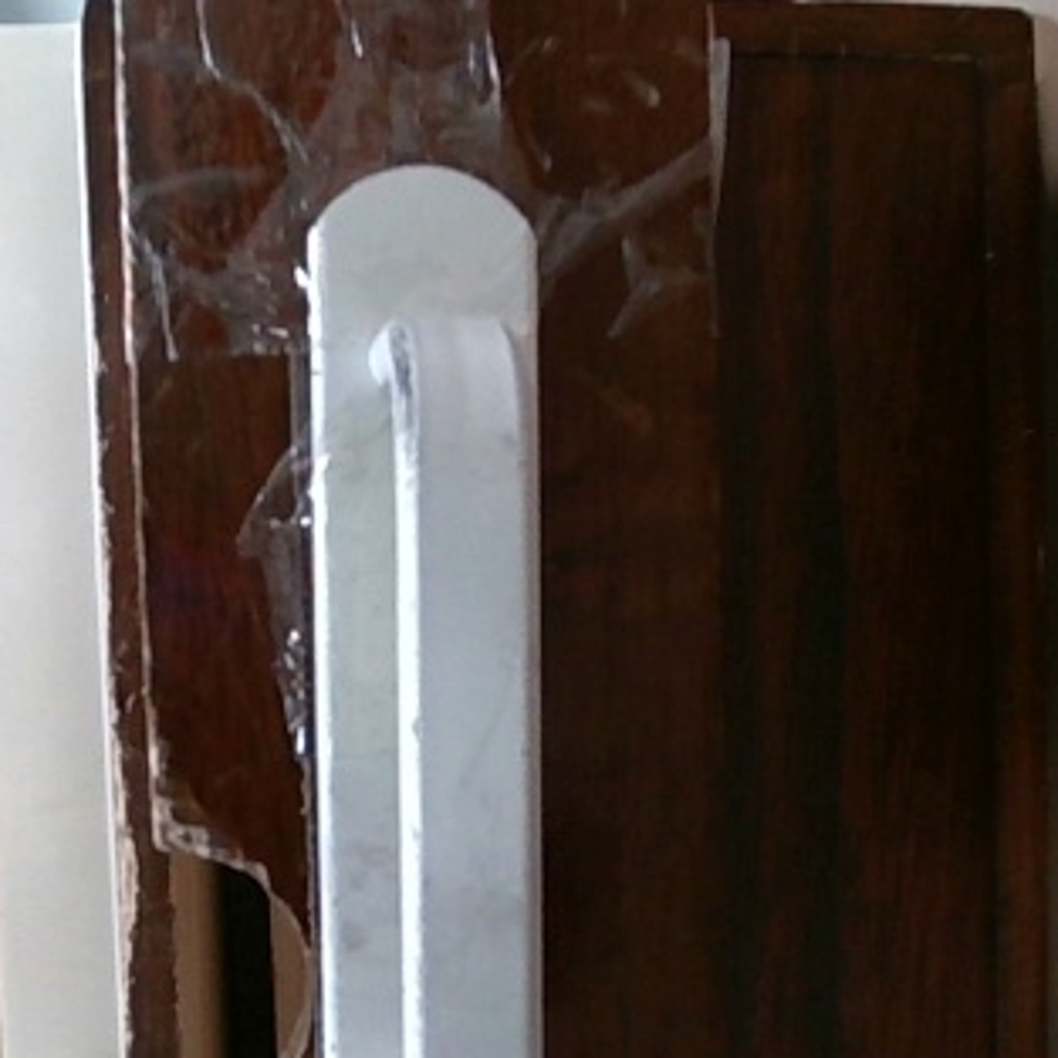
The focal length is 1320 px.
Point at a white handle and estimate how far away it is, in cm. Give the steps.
Pixel: (427, 910)
Edges: (315, 792), (538, 790)
Span in pixels = √((538 - 315)² + (792 - 790)²) = 223 px
Physical span ≈ 2.6 cm
Depth = focal length × physical span / span in pixels = 1320 × 2.6 / 223 = 15.4 cm
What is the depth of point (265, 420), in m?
0.174
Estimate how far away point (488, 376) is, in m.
0.145
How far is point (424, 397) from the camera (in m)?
0.145
